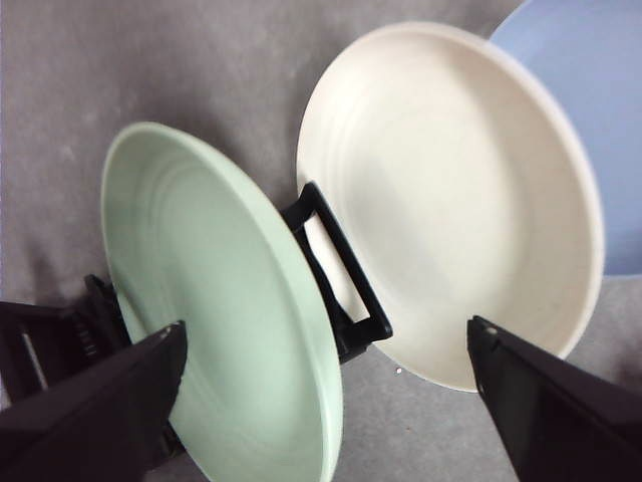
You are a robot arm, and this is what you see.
Q: So how far away from us is the point at (x=322, y=303) in this picture? In cm, please. Number only.
A: 16.6
Q: If you stretched a string from the point at (x=322, y=303) straight to the point at (x=247, y=35), how long would it be? In cm, please. Number only.
A: 31.7
Q: Does the point at (x=337, y=177) lie farther from the camera than the point at (x=26, y=438)? Reply YES or NO.
A: YES.
Q: Work out how far the point at (x=66, y=143) is from the camera's viewpoint. In cm, please. Number only.
A: 35.3
Q: What is the distance between the camera and the point at (x=247, y=35)? In cm, please. Number only.
A: 40.0
